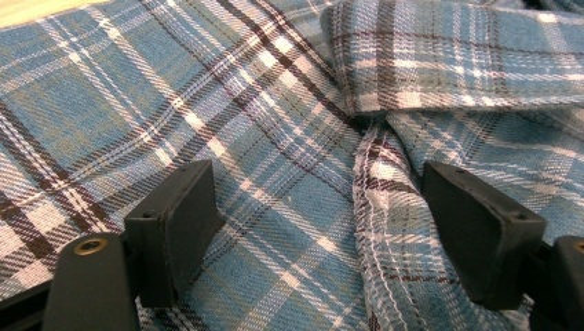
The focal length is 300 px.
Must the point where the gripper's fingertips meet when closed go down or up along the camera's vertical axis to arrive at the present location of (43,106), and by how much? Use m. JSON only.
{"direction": "up", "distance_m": 0.027}

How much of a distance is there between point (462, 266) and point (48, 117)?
132 millimetres

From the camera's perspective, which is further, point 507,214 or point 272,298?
point 272,298

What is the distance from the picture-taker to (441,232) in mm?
81

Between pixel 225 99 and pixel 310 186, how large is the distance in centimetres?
4.6

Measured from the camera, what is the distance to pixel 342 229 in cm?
10.0

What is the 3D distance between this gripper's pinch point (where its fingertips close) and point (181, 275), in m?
0.06

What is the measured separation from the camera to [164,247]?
6.3cm

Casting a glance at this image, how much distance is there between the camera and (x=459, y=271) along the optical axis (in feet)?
0.24

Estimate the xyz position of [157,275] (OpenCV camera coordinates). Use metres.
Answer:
(-0.029, 0.023, 0.064)

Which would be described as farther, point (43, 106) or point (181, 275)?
point (43, 106)

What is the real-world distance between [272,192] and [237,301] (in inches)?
1.39

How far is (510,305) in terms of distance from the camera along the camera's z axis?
0.219ft

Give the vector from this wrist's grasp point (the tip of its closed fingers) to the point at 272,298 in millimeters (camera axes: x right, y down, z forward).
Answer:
(-16, 32, -25)

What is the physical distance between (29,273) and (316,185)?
0.08m

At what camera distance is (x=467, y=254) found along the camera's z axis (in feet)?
0.24

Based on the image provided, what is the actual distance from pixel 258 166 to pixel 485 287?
7.3cm

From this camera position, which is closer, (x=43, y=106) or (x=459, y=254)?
(x=459, y=254)

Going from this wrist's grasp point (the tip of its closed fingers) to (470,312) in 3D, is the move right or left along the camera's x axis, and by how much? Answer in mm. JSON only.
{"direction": "right", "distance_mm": 35}

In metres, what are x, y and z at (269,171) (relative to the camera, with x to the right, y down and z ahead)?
(-0.008, 0.002, 0.106)

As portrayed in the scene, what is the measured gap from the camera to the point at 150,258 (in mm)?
63

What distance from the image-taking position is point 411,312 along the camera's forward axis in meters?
0.08

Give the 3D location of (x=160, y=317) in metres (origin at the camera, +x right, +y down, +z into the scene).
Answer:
(-0.033, 0.038, 0.074)

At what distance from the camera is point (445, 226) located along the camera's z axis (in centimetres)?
8.0

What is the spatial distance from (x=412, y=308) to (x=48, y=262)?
92 mm
